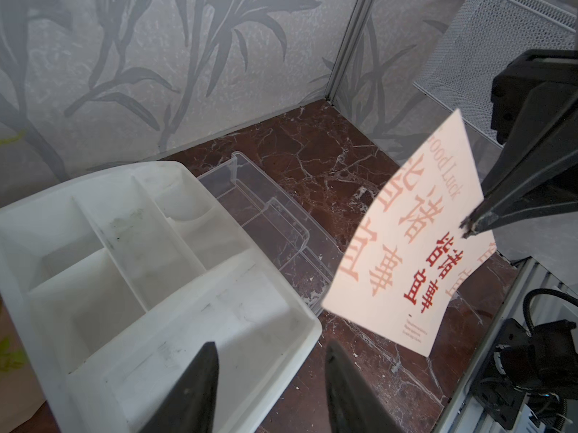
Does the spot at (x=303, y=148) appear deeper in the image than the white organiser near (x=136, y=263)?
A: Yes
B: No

A

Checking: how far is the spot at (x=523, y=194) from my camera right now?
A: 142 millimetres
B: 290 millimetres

A

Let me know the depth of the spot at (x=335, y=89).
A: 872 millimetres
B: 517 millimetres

A

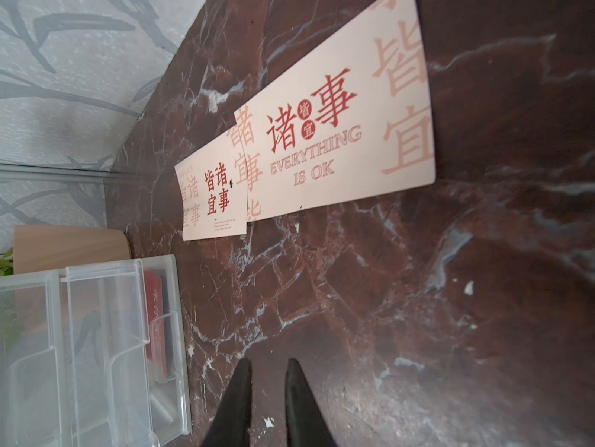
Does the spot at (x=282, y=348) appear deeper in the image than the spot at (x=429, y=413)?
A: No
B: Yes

B

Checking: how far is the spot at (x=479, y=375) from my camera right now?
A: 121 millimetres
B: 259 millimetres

A

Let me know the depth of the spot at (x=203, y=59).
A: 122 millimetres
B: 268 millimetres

B

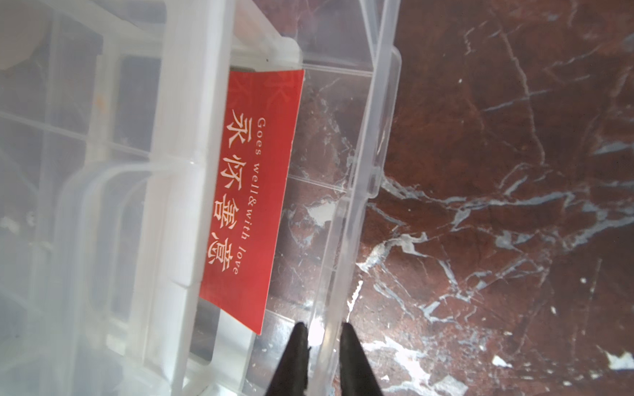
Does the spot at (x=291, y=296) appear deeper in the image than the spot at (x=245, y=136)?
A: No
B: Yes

B

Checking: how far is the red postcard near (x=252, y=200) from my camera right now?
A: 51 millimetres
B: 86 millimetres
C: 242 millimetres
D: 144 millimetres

D

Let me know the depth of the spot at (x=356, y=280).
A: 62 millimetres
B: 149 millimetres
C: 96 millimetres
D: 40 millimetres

B

